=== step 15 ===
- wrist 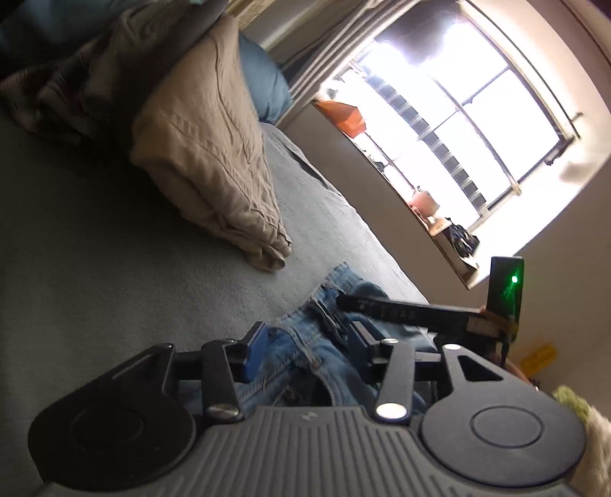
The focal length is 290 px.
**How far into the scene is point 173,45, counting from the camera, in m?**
0.148 m

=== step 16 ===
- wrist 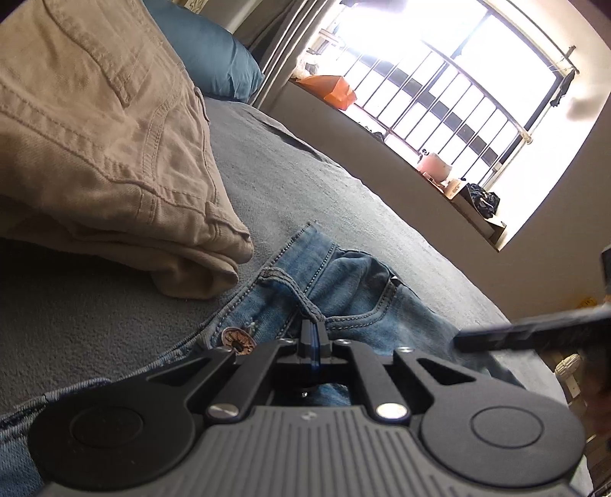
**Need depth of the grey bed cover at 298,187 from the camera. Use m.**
0.372 m

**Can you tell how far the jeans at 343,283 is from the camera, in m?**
0.206 m

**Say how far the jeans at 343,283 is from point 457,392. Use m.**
0.147 m

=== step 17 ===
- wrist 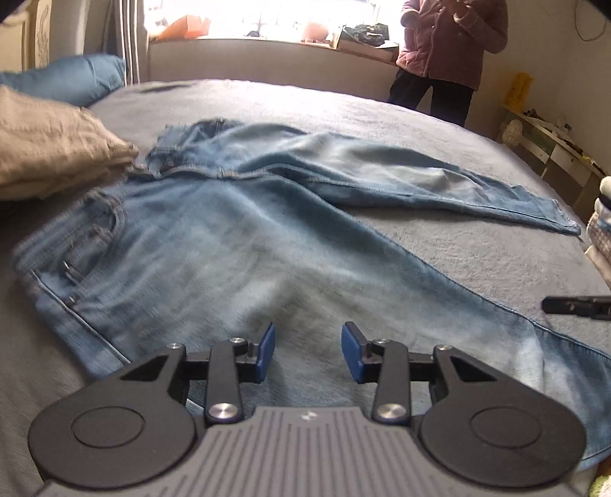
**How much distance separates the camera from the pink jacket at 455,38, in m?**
0.800 m

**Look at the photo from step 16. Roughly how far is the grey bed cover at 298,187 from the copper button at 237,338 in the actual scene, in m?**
0.278 m

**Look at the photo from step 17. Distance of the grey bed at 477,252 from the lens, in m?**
0.295 m

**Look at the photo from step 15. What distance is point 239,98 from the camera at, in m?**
0.267 m

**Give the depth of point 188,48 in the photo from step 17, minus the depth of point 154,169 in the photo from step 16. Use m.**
0.994 m

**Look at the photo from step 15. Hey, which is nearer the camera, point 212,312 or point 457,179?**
Point 212,312

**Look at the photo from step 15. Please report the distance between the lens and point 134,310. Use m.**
0.147 m

